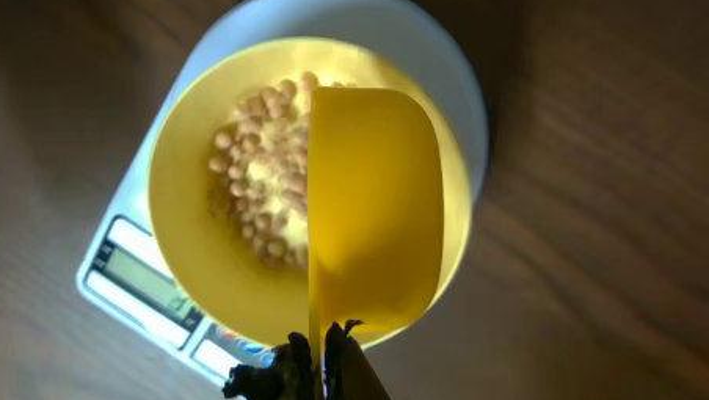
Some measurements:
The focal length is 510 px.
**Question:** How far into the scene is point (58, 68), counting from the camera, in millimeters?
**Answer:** Point (58, 68) is at a depth of 257 millimeters.

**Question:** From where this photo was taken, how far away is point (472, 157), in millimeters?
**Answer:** Relative to the camera, point (472, 157) sits at a depth of 229 millimeters.

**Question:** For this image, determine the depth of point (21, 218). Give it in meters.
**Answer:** Point (21, 218) has a depth from the camera of 0.279 meters.

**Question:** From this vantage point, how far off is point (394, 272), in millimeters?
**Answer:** The distance between the lens and point (394, 272) is 112 millimeters.

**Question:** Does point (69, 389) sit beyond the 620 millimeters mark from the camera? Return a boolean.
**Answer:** False

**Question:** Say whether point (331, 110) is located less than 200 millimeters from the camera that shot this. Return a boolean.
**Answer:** True

